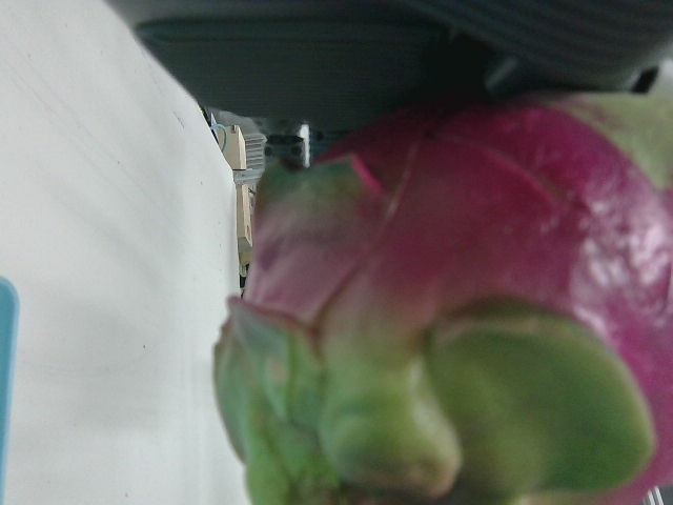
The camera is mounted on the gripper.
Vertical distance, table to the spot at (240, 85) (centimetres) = 25.8
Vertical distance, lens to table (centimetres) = 27.2
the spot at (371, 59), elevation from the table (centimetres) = 28.2
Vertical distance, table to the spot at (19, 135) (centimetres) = 0.0
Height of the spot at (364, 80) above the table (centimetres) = 28.1
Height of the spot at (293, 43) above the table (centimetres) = 27.0
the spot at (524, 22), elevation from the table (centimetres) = 30.2
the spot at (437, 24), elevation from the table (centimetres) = 29.2
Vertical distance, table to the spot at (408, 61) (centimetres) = 28.8
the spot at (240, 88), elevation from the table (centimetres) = 25.8
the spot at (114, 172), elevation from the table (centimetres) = 0.0
